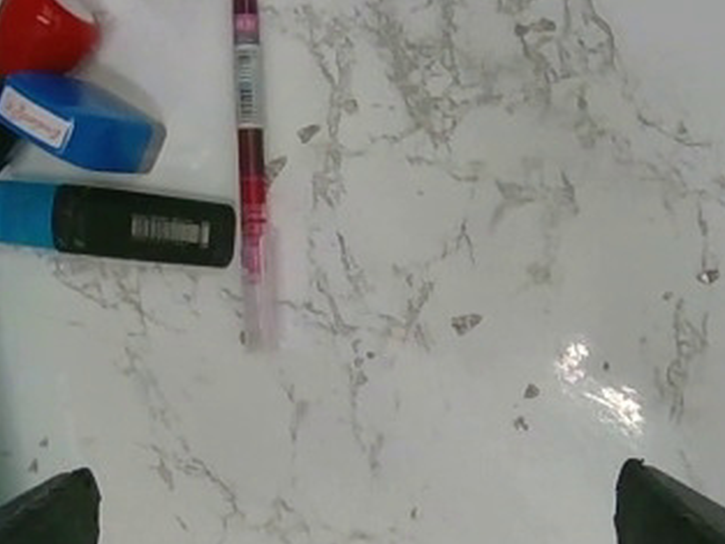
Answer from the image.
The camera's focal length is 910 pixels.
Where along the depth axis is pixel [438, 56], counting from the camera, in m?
0.322 meters
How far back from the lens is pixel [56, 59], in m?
0.348 meters
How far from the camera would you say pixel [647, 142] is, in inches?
11.8 inches
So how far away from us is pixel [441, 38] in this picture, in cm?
32.2 centimeters
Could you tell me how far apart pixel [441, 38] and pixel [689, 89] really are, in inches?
3.3 inches
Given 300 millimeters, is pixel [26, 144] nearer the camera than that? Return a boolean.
false
